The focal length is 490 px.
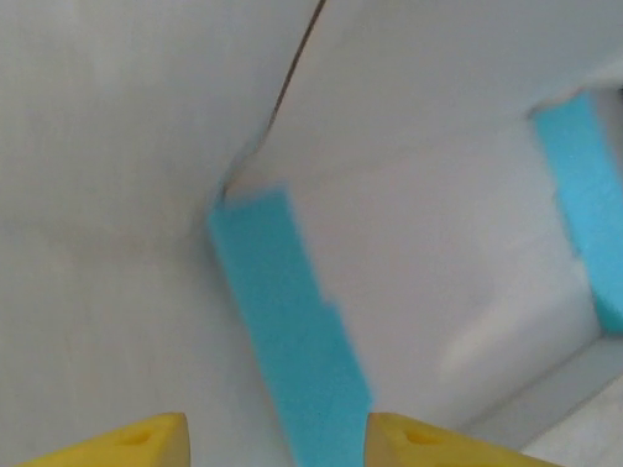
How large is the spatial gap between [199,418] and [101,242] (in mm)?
72

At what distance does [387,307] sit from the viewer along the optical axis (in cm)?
21.6

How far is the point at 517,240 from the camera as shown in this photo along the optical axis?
260 mm

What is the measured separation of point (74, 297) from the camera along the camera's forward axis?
15.6 cm

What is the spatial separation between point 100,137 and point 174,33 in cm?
5.2

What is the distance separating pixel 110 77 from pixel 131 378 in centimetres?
10.8

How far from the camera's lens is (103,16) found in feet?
0.569

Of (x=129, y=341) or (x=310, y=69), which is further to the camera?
(x=310, y=69)

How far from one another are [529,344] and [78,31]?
24.9 cm

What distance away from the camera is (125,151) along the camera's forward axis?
17.0 centimetres

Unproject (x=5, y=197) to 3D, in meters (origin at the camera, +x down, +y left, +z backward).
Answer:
(-0.012, 0.099, -0.150)

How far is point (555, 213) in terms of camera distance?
0.278m

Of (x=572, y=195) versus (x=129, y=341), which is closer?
(x=129, y=341)

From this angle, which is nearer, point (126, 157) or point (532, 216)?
point (126, 157)

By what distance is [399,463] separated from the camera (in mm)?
70

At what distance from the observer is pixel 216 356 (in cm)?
17.6

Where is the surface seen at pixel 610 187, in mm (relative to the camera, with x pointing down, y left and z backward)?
(-24, -154, -263)
